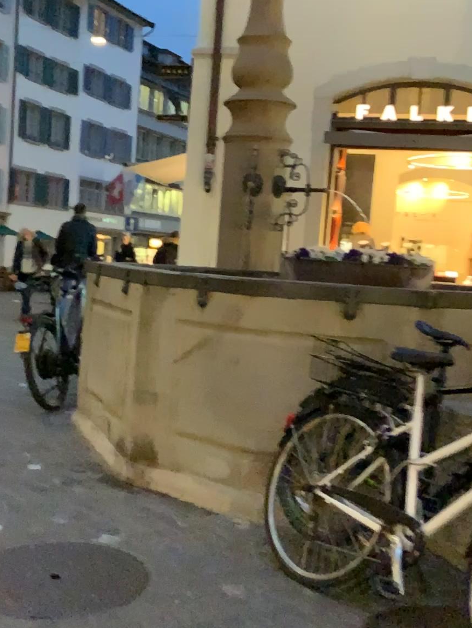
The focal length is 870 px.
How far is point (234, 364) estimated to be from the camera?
411 cm

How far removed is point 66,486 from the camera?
430 cm

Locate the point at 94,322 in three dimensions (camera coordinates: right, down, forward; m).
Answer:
(-0.77, 0.05, 4.75)

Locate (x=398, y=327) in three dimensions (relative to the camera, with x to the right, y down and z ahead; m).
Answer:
(0.72, 0.06, 3.94)

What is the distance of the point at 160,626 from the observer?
2.87 metres

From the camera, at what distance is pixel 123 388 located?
4.52 meters

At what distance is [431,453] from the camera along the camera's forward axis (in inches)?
120

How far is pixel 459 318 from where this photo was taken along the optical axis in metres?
4.01

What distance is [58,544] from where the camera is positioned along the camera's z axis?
11.6 ft

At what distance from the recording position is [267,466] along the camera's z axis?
3.98m

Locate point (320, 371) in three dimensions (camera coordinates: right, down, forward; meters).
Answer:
(0.37, 0.25, 3.85)

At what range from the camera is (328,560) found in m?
3.34
